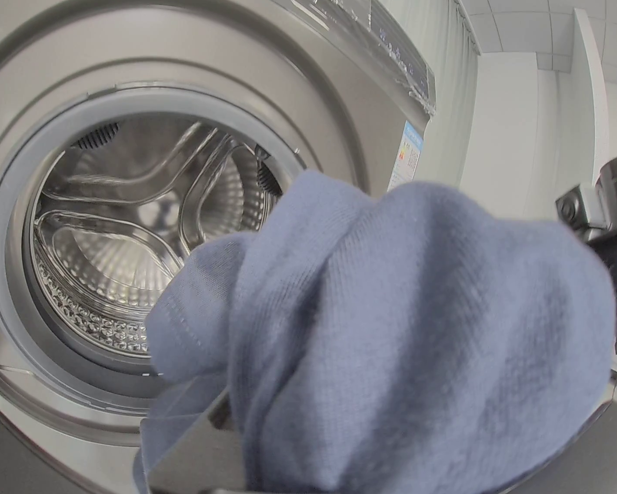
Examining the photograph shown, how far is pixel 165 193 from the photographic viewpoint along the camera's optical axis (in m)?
0.37

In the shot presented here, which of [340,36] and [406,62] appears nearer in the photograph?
[340,36]

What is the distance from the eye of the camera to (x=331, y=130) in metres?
0.21

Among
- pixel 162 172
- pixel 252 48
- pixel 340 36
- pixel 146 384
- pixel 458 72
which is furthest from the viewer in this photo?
pixel 458 72

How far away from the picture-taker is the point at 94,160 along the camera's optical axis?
0.904 ft

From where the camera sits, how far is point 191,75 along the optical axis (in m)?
0.12

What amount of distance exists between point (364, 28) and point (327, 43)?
0.173ft

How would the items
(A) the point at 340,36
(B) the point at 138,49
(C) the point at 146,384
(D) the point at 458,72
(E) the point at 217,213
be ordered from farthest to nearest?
(D) the point at 458,72 > (E) the point at 217,213 > (C) the point at 146,384 > (A) the point at 340,36 > (B) the point at 138,49

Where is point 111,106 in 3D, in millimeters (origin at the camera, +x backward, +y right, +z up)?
(-94, -122, 85)

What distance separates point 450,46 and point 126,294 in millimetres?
2475

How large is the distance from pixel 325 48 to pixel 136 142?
35.3 cm

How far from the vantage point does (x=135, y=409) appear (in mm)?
171

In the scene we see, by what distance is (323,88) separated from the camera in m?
0.18

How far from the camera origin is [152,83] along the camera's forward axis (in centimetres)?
10.5

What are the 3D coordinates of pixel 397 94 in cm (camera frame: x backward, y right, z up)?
(-23.4, 11.3, 18.7)

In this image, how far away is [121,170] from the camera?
12.22 inches

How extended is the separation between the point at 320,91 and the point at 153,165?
0.33 meters

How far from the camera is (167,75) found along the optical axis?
11.1cm

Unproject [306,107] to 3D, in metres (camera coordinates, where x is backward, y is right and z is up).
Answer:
(-0.183, -0.001, 0.127)

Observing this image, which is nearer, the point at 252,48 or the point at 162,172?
the point at 252,48

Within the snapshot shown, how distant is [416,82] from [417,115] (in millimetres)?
48

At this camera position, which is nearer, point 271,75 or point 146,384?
point 271,75

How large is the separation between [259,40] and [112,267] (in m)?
0.45
